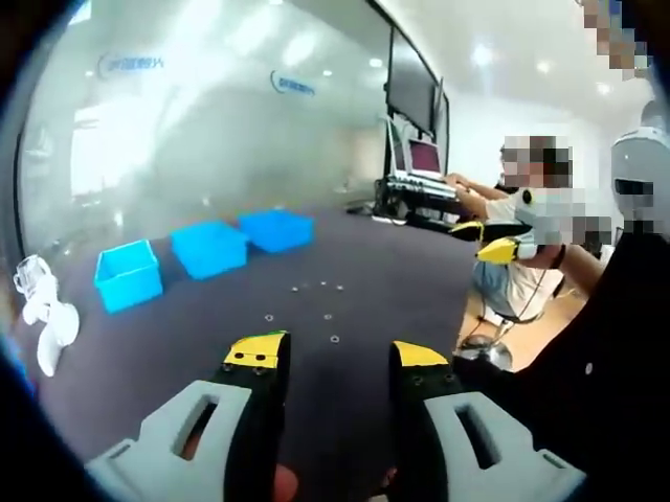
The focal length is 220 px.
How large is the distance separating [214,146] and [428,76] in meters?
1.109

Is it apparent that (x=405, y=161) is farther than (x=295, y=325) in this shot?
Yes

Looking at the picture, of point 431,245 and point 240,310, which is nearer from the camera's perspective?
point 240,310

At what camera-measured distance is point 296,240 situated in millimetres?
469

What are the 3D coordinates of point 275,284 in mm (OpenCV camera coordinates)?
(-100, 65, 323)

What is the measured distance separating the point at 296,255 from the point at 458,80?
3520 millimetres

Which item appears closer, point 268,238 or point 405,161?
point 268,238

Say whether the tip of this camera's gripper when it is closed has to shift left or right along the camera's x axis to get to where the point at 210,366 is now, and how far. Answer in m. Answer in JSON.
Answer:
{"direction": "left", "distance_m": 0.122}

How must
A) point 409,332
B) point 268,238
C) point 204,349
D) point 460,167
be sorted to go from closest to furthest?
point 204,349 < point 409,332 < point 268,238 < point 460,167

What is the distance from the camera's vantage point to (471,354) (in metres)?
0.935

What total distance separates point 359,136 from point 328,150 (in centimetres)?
28.6

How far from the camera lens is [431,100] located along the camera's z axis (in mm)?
1001

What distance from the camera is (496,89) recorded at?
2.123 m

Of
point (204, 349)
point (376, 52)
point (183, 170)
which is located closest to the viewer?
point (204, 349)

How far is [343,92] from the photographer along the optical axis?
953 mm

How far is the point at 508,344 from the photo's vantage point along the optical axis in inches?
39.22

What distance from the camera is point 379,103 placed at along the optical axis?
122.9cm

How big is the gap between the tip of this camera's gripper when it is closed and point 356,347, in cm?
10.7

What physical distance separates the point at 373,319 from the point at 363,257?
19.6cm

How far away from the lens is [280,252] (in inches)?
17.52

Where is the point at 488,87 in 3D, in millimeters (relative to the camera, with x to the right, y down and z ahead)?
(2227, -2356, 2202)

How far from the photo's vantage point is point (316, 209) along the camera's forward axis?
2.931 feet

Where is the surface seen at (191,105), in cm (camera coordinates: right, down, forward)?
(-44.6, -40.5, 44.9)

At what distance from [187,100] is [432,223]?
0.865m

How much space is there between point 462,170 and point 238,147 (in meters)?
3.604

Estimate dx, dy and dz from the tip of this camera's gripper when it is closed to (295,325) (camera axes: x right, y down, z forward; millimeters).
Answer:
(-51, 46, 115)

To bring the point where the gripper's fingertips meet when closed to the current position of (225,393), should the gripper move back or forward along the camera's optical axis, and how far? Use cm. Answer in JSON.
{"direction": "back", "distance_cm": 7.4}
